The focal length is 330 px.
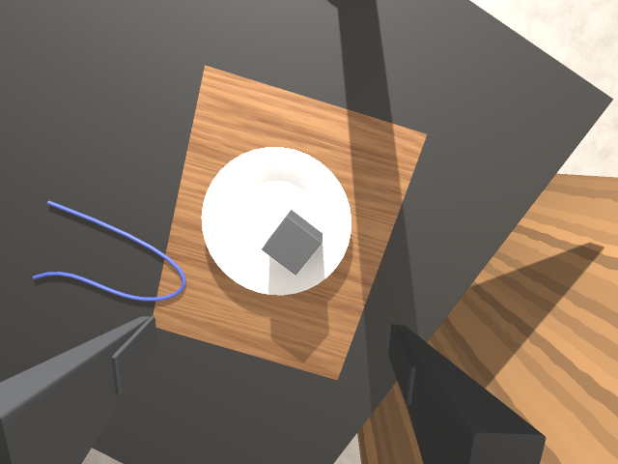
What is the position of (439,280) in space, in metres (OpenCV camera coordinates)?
(0.187, 0.070, 0.474)

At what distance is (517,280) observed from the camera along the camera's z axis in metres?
0.726

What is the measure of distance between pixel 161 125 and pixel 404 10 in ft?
1.116

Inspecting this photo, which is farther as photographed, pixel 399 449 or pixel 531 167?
pixel 399 449

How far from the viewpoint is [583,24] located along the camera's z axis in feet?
3.932

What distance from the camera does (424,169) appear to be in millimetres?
442

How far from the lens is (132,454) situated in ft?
1.849

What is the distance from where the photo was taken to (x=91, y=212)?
474 mm

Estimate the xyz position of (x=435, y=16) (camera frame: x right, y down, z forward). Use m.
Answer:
(0.153, -0.261, 0.402)

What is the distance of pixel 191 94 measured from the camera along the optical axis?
1.422 feet

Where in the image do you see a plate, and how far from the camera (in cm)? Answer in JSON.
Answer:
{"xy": [261, 208], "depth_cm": 45.8}

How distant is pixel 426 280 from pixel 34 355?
623 mm

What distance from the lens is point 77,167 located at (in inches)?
18.14

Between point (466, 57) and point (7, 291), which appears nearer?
point (466, 57)

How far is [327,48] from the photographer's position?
1.361 ft

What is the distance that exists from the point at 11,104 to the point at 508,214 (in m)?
0.689

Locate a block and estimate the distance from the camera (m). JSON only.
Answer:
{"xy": [293, 242], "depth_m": 0.408}

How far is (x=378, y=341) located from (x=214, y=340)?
0.818 feet

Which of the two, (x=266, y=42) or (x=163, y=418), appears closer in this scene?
(x=266, y=42)
